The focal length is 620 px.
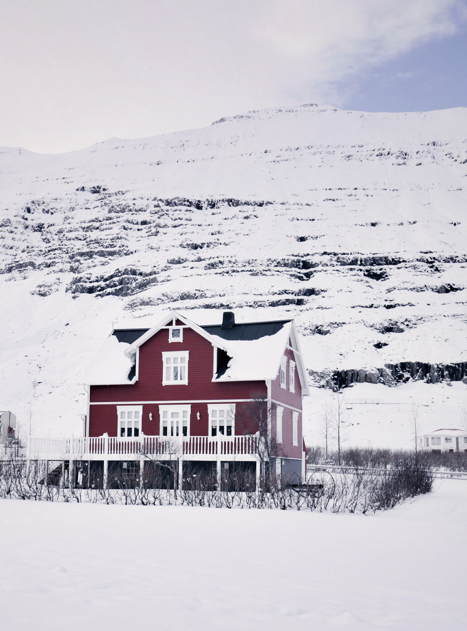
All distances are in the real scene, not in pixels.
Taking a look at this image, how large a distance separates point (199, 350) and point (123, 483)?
807 cm

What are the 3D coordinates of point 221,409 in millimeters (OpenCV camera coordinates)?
(-614, 4761, 31359)

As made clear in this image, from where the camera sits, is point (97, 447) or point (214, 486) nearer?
point (214, 486)

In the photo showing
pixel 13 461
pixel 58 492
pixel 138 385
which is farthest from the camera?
pixel 138 385

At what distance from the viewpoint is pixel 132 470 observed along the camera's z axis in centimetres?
2934

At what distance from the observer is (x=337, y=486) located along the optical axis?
23953 millimetres

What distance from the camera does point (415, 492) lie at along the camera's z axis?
25.8 meters

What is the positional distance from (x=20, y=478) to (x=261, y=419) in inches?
434

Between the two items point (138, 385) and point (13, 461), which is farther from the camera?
point (138, 385)

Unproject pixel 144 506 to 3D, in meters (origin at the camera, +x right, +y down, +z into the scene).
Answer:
(-2.87, 6.17, 20.06)

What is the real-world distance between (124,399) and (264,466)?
9939 millimetres

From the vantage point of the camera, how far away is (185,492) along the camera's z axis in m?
21.1

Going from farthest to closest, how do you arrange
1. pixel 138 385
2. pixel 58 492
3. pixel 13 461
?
pixel 138 385 > pixel 13 461 > pixel 58 492

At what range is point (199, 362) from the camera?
32.2 meters

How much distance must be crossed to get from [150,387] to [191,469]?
5.59 m

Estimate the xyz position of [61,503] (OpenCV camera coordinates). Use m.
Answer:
(-5.64, 6.19, 20.41)

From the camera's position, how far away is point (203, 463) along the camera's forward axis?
28.9 metres

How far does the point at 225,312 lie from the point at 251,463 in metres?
9.56

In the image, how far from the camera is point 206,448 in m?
28.8

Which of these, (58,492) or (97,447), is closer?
(58,492)

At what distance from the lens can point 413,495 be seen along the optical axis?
83.2 ft

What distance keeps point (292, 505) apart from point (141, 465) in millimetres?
9195

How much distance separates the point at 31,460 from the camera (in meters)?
29.1
